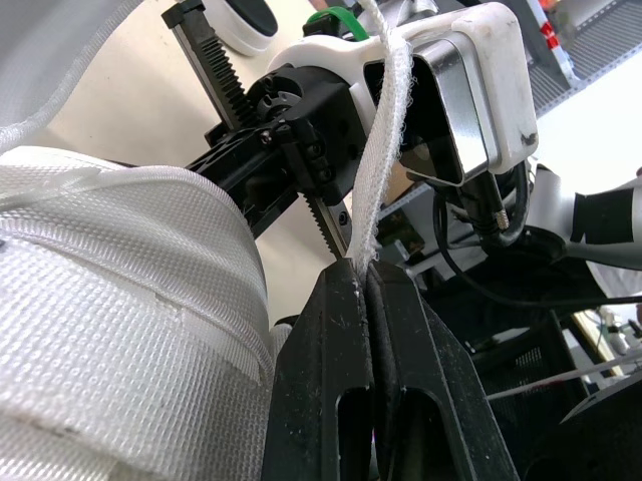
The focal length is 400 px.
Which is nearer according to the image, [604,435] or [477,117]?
[477,117]

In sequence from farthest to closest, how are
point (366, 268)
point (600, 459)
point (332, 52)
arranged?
1. point (600, 459)
2. point (332, 52)
3. point (366, 268)

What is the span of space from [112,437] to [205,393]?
0.020 m

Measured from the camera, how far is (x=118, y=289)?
81 millimetres

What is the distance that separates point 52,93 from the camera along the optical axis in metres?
0.127

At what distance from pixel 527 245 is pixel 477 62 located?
22.7 cm

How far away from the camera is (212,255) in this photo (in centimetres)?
10.4

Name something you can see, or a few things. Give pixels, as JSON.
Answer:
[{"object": "narrow white webbing strip", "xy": [387, 129]}]

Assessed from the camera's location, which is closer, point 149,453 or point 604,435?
point 149,453

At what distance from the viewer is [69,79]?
0.134 m

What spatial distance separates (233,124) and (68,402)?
11.2cm

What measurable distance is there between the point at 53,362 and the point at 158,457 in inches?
0.93

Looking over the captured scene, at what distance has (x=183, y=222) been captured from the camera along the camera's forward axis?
10.4 centimetres

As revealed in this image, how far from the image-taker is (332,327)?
66mm

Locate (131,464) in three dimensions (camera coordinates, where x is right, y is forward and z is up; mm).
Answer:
(-31, 64, -37)

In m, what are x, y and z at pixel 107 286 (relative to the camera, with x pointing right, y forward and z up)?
(-0.044, 0.079, -0.009)

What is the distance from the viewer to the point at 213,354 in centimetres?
8.9

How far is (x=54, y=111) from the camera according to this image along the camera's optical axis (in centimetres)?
13.0
